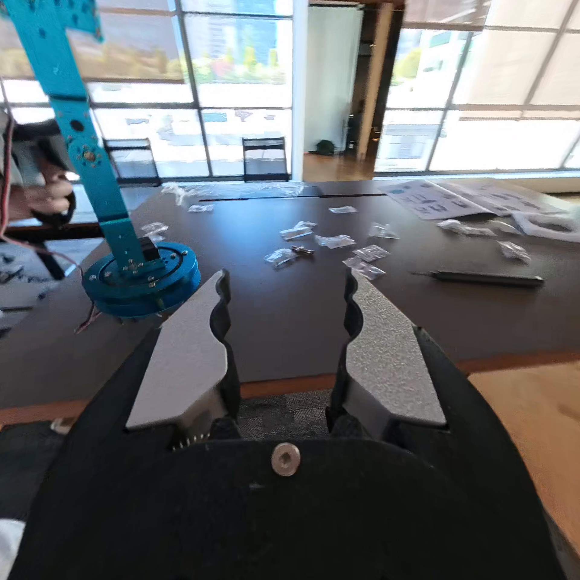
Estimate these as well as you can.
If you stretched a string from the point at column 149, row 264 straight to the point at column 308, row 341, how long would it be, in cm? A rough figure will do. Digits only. 20
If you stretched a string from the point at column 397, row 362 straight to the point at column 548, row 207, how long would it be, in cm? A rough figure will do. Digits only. 93
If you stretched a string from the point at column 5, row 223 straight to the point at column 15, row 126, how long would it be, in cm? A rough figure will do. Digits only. 12
